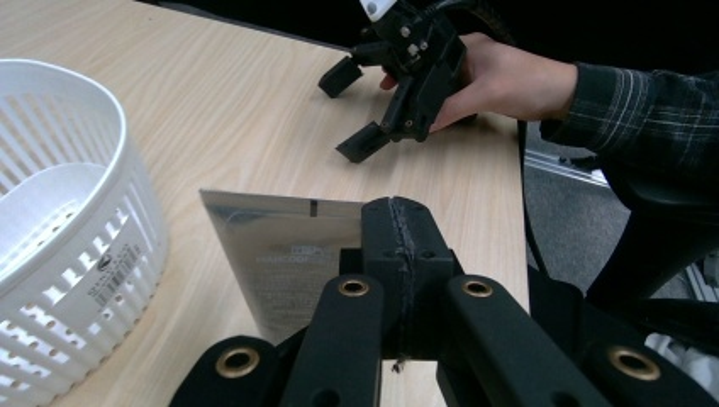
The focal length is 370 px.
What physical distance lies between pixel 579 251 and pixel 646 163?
3.008 ft

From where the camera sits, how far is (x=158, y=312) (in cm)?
21.9

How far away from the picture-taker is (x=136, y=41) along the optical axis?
39.3 cm

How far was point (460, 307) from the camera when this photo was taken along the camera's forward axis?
2.64 inches

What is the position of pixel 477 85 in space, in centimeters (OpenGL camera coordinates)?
(9.4, 9.5, -29.5)

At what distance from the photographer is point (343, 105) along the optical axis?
1.205ft

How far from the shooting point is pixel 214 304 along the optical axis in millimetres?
227

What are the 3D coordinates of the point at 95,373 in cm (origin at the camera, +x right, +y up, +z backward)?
(-14.1, -9.1, -19.5)

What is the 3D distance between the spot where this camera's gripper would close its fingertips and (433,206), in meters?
0.19

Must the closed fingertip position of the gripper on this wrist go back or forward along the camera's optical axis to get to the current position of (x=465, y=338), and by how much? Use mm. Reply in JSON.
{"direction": "back", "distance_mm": 50}

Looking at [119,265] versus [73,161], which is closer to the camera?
[119,265]

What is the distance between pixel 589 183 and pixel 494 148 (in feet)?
3.80

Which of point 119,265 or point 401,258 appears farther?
point 119,265

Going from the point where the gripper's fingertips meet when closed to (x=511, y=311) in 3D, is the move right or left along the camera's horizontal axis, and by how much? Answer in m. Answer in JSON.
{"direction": "right", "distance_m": 0.017}

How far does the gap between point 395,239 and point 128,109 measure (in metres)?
0.33

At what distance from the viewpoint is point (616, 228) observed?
1.18m

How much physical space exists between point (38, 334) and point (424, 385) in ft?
0.61

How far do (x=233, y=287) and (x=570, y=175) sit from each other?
1.35 metres

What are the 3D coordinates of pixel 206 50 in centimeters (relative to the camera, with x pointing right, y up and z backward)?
(-16.7, 16.8, -39.9)

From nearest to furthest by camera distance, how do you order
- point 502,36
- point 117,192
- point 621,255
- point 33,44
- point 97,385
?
point 117,192, point 97,385, point 502,36, point 33,44, point 621,255

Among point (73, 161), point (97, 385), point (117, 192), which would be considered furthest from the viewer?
point (73, 161)

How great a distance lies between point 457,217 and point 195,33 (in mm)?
358

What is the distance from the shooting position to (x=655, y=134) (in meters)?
0.29

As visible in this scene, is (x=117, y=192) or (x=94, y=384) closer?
(x=117, y=192)

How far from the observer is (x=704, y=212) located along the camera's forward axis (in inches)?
12.00

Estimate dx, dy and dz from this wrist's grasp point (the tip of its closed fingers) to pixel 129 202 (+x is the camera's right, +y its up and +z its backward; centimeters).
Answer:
(-12.0, 0.8, -6.2)

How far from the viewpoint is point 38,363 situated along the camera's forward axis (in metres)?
0.15
